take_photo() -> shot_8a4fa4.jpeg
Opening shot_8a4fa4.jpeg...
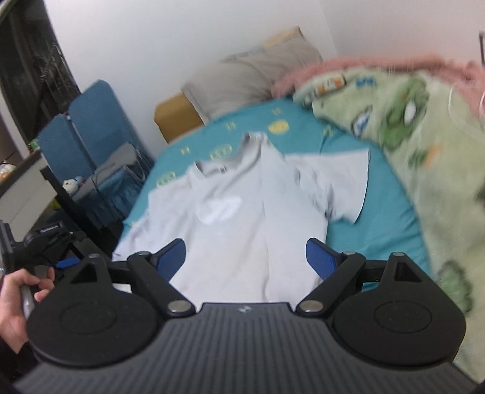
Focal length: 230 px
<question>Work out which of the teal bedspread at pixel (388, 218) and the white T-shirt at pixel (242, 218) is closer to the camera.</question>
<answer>teal bedspread</answer>
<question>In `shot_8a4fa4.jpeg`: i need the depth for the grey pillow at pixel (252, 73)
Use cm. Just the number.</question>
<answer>92.9</answer>
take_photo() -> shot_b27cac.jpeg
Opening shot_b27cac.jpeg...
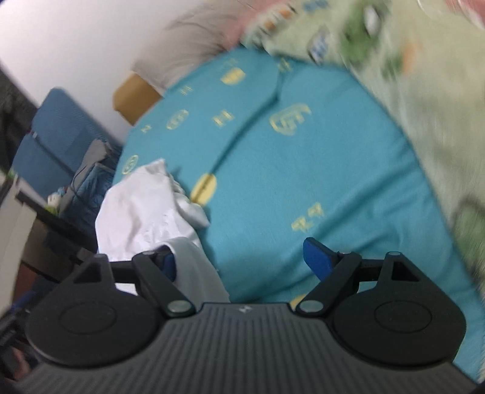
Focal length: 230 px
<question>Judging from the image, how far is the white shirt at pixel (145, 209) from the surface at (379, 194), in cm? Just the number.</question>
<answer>30.7</answer>
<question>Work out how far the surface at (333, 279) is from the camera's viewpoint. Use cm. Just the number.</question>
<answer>7.0</answer>
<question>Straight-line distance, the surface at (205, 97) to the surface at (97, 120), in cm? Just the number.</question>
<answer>91.6</answer>
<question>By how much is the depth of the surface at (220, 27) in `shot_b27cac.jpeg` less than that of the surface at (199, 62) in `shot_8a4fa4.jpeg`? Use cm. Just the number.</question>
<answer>30.4</answer>
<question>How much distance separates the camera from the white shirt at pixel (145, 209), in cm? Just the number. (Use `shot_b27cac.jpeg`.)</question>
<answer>30.9</answer>
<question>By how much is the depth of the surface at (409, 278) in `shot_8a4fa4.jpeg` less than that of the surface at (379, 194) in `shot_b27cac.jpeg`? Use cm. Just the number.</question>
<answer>14.4</answer>
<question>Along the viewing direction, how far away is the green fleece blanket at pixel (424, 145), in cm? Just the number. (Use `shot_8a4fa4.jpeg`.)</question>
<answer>25.4</answer>
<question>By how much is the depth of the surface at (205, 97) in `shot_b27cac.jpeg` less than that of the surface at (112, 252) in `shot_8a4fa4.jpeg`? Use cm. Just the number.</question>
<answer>27.9</answer>
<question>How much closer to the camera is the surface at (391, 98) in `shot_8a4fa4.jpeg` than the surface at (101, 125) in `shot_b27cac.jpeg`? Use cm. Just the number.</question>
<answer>70.4</answer>
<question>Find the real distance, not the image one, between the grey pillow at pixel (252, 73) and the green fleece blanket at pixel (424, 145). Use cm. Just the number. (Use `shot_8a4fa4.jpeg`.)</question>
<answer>84.9</answer>
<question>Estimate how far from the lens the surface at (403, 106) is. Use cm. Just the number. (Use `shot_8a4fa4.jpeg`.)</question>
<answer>35.8</answer>
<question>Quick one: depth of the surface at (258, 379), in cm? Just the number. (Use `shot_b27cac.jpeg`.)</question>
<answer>3.2</answer>
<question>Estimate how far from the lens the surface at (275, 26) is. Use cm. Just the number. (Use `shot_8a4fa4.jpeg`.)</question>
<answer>98.0</answer>
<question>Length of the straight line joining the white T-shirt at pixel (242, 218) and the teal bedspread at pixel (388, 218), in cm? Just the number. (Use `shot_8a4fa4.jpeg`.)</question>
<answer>25.2</answer>
